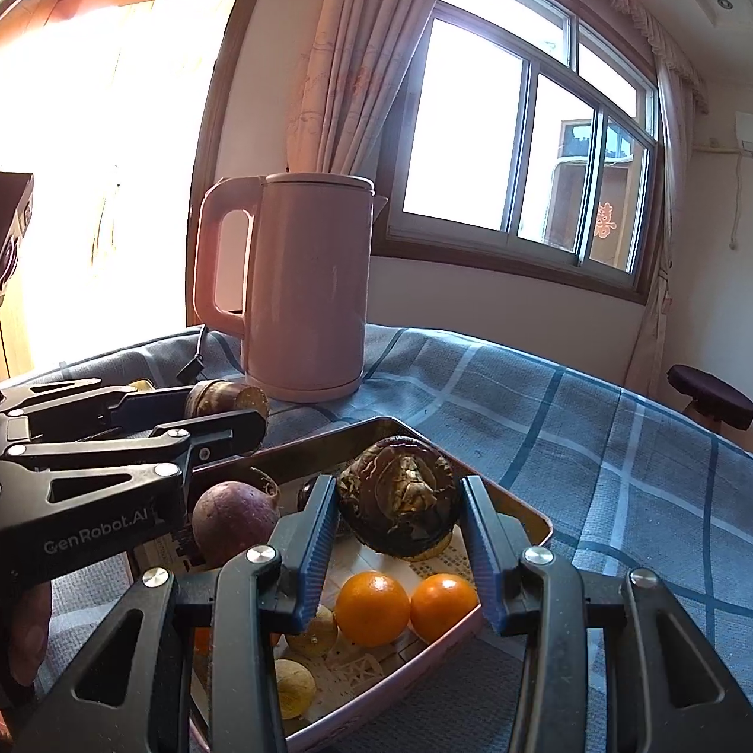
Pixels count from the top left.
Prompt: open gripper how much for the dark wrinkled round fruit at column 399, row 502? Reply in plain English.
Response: Best guess: 3.6 cm.

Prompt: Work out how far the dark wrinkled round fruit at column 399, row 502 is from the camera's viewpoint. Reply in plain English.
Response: 10.2 cm, roughly.

